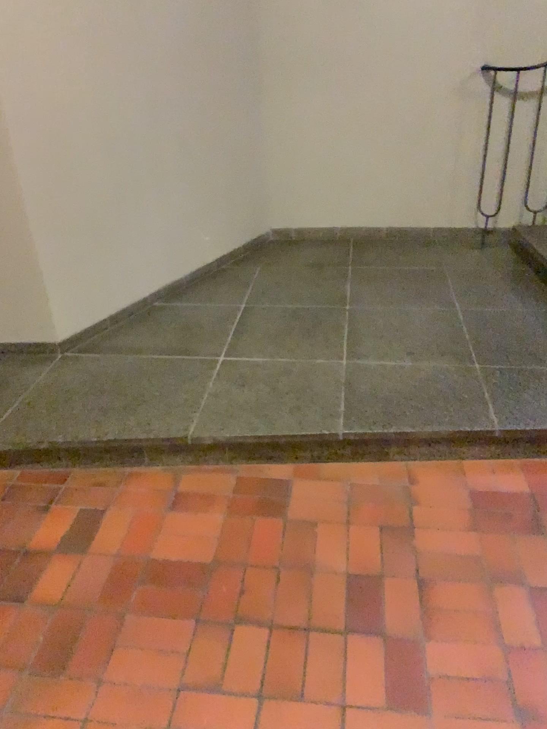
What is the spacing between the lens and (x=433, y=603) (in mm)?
1704

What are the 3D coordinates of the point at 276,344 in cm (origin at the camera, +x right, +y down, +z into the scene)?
(2, -5, 278)

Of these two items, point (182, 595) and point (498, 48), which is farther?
point (498, 48)

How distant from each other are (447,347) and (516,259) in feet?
4.25

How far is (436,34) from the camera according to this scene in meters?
3.51

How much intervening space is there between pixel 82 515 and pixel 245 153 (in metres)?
2.49

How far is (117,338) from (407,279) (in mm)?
1613

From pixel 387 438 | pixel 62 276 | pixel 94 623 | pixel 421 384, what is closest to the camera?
pixel 94 623

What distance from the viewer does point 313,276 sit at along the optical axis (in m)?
3.51

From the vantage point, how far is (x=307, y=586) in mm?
1773

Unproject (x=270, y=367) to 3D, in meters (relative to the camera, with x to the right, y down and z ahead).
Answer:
(-0.01, 0.05, 2.60)

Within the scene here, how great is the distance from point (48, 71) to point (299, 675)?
2317 mm

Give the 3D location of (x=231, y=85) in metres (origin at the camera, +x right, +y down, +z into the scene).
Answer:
(-0.24, -1.54, 3.48)

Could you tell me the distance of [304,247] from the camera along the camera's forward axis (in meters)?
3.93

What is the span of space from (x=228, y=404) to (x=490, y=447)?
986 millimetres

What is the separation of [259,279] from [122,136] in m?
1.08

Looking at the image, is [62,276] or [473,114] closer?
[62,276]

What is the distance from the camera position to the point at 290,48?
3.63 meters

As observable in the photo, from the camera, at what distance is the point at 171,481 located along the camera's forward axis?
7.24 ft

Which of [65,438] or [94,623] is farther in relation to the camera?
[65,438]

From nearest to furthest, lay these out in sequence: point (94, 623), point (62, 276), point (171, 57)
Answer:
point (94, 623), point (62, 276), point (171, 57)

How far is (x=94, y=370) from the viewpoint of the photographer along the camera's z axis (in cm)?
264

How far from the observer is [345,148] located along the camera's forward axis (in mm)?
3877
